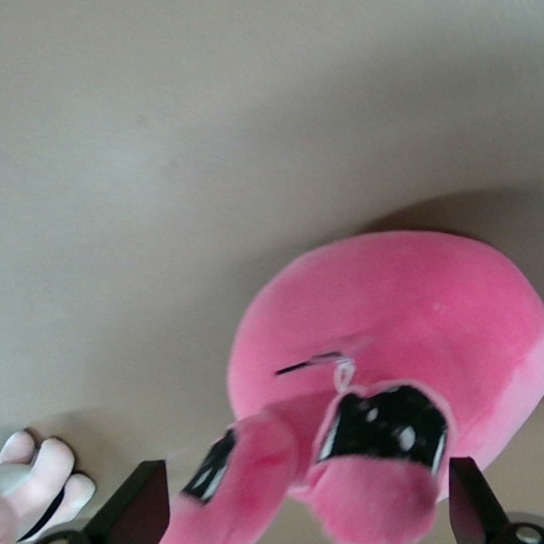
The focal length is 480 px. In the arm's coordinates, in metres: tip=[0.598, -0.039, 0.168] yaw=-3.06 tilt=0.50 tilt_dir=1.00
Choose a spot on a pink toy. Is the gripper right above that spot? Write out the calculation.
Pink toy: at (394, 355)
Where the gripper would land: (317, 450)
Gap right in the image ≈ 0.017 m
Gap up in the image ≈ 0.009 m
Image right, in the arm's axes = (cos(yaw), sin(yaw)) = (cos(-3.06), sin(-3.06)) = (-0.997, -0.082)
Image up, in the arm's axes = (-sin(yaw), cos(yaw)) = (0.082, -0.997)
Move = gap right × image right + gap up × image up = 0.017 × (-0.997, -0.082) + 0.009 × (0.082, -0.997) = (-0.016, -0.010) m
New position = tip + move = (0.598, -0.039) + (-0.016, -0.010) = (0.582, -0.049) m
Length of the move = √((-0.016)² + (-0.010)²) = 0.019 m
Lined up (within 0.02 m)? 0.019 < 0.02, so yes
